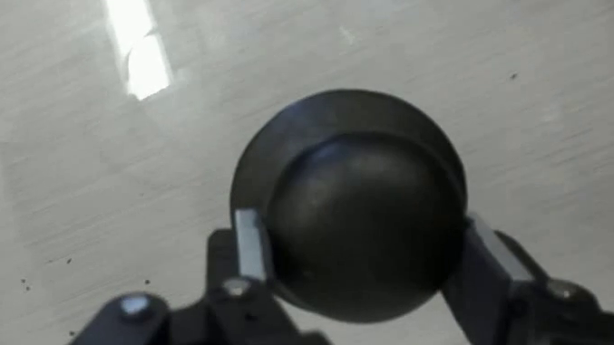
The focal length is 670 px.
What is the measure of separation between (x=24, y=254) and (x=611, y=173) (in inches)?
14.24

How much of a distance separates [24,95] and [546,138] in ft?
1.013

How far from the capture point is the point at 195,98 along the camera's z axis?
0.391 meters

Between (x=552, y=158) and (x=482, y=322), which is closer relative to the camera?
(x=482, y=322)

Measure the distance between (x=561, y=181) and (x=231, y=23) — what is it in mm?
210

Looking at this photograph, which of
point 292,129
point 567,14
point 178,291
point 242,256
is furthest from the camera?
point 178,291

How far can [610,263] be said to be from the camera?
41.5cm

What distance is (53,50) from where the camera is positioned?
38.4 centimetres

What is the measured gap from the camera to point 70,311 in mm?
430

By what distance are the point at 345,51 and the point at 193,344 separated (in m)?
0.289

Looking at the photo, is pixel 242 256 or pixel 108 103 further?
pixel 108 103

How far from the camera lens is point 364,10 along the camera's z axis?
0.377 metres

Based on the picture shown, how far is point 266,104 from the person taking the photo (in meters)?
0.391

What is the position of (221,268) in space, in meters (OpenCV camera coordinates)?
(-0.018, 0.020, 0.139)

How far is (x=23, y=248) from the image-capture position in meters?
0.420

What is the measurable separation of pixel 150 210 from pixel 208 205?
0.037 m

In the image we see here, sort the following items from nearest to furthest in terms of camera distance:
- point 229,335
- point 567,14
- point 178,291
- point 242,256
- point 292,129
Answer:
1. point 229,335
2. point 242,256
3. point 292,129
4. point 567,14
5. point 178,291

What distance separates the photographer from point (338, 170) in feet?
0.510

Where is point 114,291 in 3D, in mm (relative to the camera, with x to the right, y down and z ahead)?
(-127, 78, 426)

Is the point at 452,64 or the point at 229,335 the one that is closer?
the point at 229,335

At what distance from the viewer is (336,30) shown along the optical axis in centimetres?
38.0

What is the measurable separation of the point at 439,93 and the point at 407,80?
20 mm

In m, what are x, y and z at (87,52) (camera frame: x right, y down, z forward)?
(-0.131, -0.072, 0.384)
